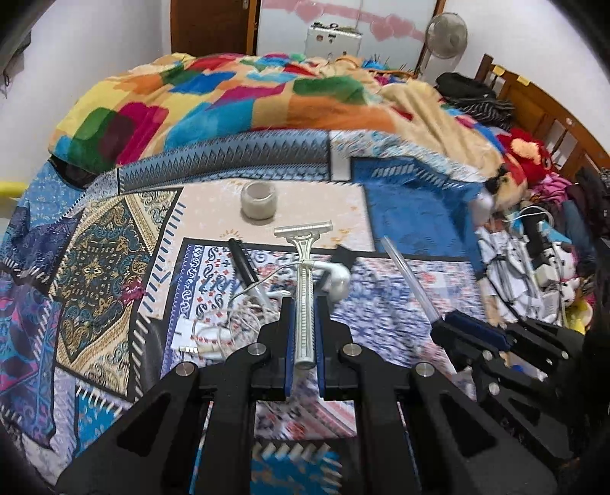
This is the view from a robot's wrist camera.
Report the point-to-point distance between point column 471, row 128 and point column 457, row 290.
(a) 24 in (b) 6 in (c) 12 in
(a) 24 in

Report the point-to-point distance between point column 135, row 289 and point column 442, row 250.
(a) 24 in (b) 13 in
(b) 13 in

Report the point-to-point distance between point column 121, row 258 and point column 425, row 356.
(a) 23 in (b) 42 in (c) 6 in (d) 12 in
(d) 12 in

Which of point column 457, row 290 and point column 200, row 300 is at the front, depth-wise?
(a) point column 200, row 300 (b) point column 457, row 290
(a) point column 200, row 300

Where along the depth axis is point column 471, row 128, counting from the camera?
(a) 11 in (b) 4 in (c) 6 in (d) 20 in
(d) 20 in

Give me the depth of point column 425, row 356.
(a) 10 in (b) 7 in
(b) 7 in

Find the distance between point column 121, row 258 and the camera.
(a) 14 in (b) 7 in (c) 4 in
(b) 7 in

